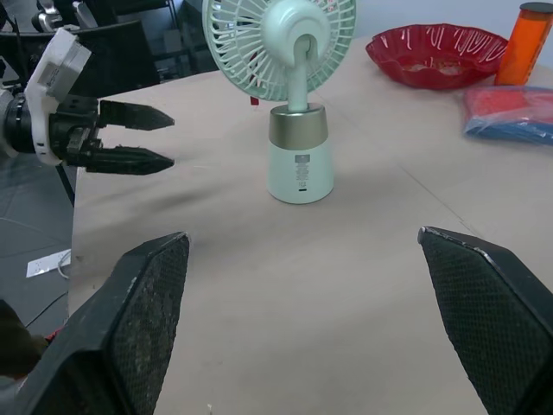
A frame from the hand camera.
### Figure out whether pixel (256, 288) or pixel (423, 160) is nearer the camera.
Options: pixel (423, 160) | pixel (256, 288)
pixel (256, 288)

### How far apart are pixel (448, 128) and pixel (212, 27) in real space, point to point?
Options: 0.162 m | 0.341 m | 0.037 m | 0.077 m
0.341 m

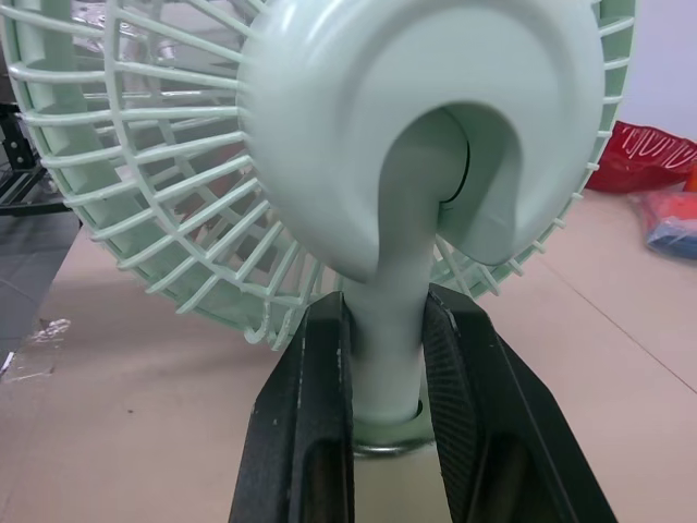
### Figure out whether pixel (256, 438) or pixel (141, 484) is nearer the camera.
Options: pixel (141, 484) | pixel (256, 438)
pixel (256, 438)

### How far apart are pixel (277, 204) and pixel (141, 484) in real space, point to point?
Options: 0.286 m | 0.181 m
0.181 m

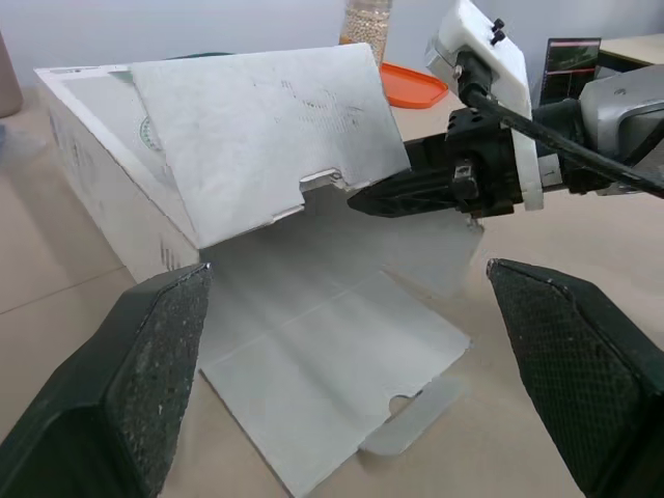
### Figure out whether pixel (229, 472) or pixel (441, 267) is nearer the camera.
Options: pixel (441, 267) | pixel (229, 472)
pixel (229, 472)

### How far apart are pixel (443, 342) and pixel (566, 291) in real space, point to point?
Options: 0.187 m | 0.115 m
0.187 m

